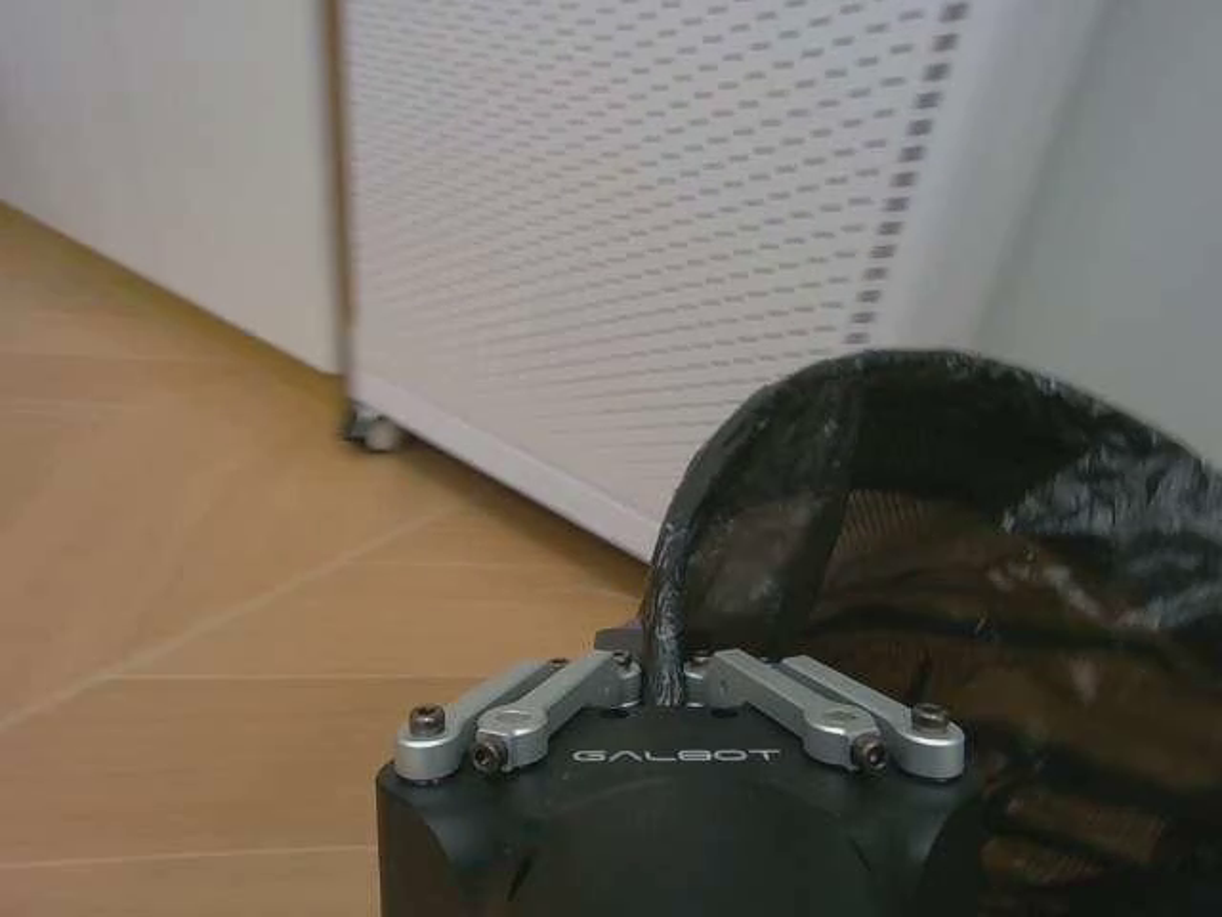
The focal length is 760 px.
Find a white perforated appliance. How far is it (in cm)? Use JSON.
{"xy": [631, 209], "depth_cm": 54.7}
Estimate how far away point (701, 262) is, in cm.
52.7
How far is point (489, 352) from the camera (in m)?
0.689
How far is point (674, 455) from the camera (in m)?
0.598
